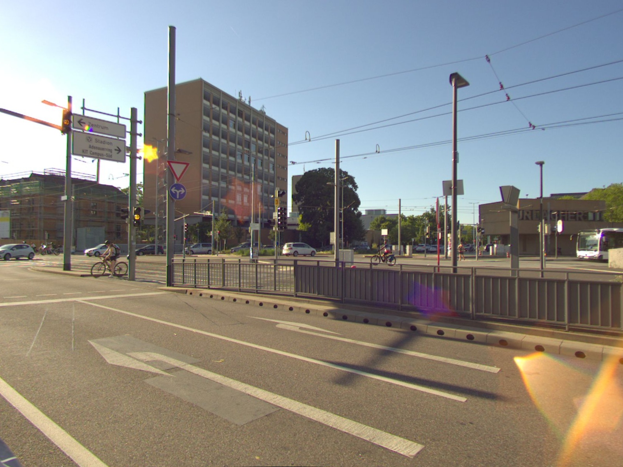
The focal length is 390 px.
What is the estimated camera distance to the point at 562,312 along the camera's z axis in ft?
21.7

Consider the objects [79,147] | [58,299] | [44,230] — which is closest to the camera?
[58,299]

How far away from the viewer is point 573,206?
55753 millimetres

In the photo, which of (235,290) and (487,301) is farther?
(235,290)

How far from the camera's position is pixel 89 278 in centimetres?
1603

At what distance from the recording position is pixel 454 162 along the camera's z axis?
7.75 m

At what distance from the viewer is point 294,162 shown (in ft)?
62.7

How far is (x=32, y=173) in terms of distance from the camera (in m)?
72.9

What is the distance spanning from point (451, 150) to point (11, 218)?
78.6 m

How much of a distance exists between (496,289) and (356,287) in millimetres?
2866

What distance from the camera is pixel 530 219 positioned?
54.7 metres

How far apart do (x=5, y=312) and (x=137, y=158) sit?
939 centimetres

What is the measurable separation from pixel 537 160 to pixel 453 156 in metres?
10.2

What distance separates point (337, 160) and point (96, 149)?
1231 centimetres

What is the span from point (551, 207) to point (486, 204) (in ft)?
27.8

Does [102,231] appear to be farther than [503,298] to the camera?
Yes

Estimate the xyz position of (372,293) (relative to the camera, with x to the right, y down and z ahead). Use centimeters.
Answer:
(132, 129, 865)

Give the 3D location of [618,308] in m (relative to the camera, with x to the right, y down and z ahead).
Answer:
(4.61, 1.09, 6.19)

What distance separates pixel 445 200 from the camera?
129 feet

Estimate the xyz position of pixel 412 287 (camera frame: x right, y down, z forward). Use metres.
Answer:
(2.06, 1.08, 8.13)

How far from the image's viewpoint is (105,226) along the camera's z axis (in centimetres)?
7653

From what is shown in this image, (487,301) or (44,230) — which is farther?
(44,230)

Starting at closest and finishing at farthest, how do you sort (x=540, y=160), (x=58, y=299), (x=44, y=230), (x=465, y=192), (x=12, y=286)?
(x=465, y=192)
(x=58, y=299)
(x=12, y=286)
(x=540, y=160)
(x=44, y=230)
